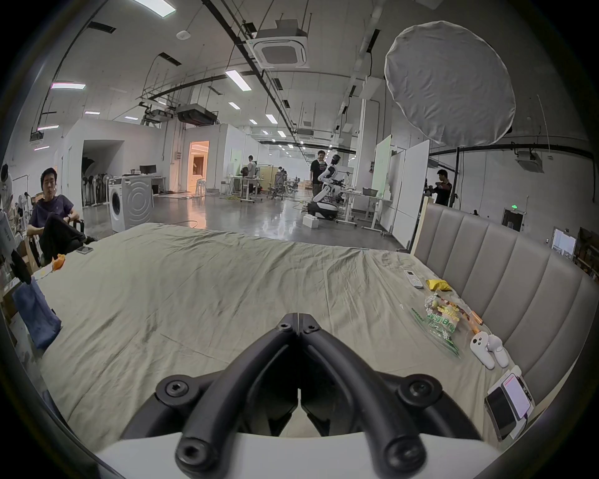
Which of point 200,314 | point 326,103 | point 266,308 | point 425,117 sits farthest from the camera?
point 326,103

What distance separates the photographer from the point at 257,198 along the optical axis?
5.867m

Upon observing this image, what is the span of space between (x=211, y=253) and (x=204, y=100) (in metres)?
7.768

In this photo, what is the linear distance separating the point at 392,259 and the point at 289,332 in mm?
965

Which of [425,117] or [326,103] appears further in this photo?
[326,103]

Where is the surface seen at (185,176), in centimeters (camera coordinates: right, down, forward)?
(-482.9, -266.7, 620.3)

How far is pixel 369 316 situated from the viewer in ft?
1.519

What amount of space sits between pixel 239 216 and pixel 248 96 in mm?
5545

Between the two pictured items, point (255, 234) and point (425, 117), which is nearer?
point (425, 117)

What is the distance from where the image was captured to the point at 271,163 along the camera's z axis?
7001 mm

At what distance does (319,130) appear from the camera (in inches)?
269.00

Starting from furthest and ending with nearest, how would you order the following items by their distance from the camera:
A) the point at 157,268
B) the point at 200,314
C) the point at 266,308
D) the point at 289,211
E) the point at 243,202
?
the point at 243,202, the point at 289,211, the point at 157,268, the point at 266,308, the point at 200,314

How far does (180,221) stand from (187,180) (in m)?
4.652

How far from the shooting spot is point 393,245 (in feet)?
9.311

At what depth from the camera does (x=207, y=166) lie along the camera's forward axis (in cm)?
624.9

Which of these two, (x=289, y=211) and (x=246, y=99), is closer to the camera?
(x=289, y=211)

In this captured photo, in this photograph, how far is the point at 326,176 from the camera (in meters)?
3.855

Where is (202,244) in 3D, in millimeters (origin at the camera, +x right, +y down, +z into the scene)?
(-486, 27, 805)

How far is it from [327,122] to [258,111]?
3.078 m

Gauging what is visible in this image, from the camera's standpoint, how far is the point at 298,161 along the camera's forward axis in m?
6.933

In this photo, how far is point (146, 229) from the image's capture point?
0.895 m

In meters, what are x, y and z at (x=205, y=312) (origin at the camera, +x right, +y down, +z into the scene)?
(-0.251, 0.193, 0.401)

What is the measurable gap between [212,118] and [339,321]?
817.0cm
